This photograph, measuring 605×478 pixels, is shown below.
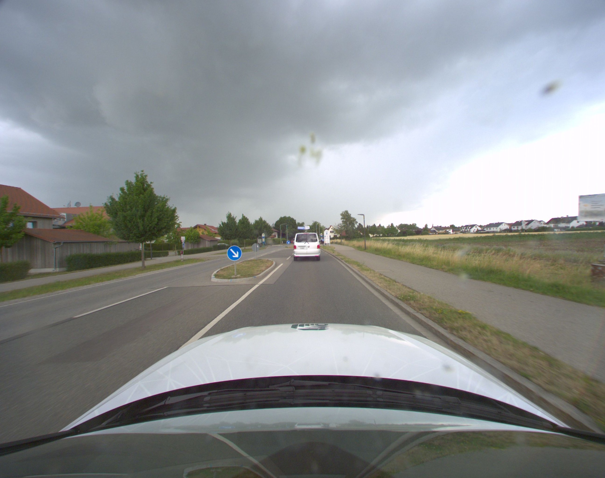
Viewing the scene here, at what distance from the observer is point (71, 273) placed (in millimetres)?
16857

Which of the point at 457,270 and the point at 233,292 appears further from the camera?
the point at 457,270

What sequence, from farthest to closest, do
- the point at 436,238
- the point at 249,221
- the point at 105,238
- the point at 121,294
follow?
1. the point at 436,238
2. the point at 249,221
3. the point at 105,238
4. the point at 121,294

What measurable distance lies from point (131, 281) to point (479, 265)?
47.7 ft

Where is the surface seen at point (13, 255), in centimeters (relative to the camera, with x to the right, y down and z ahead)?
(-2393, 142, 1847)

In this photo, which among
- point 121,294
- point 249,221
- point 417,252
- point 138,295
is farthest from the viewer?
point 249,221

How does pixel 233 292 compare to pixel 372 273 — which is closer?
pixel 233 292

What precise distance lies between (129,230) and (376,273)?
17482 millimetres

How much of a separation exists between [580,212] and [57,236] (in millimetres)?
31443

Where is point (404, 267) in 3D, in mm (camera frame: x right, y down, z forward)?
(4795, 1436, 11076)

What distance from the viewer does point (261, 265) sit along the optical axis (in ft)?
42.8

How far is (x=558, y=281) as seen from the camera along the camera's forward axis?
19.4 feet

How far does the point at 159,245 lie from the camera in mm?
63539

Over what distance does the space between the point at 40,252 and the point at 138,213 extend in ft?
32.6

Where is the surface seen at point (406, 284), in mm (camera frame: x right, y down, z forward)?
(3028, 1407, 6892)

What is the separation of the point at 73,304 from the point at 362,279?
8765mm

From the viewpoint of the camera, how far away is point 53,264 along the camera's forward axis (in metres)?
18.4

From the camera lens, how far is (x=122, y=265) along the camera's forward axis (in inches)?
828

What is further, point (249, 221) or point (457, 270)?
point (249, 221)

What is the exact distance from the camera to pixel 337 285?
7.36 m

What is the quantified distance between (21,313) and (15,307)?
3.98ft

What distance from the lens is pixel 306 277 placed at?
9.01m

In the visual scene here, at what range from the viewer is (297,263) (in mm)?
14069
